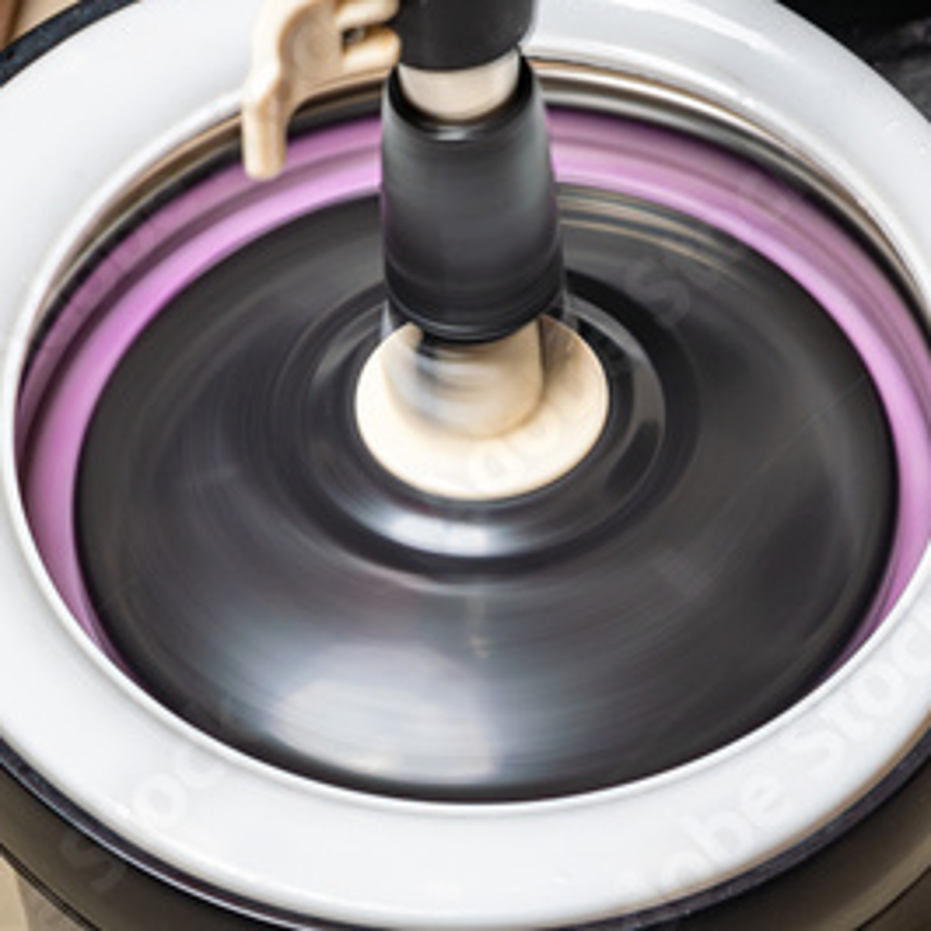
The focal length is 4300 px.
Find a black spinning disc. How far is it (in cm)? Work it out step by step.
Pixel: (505, 582)
Edge pixels: (85, 540), (890, 498)
Apparent size = sqrt((890 - 85)^2 + (540 - 498)^2) = 806 px
Real size ≈ 15.6 cm
Distance = focal length * real size / apparent size = 4300 * 15.6 / 806 = 83.2 cm
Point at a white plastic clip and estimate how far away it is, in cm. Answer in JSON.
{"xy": [316, 40], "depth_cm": 73.7}
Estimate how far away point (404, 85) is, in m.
0.772
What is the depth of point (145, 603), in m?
0.828
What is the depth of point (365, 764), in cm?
80.6
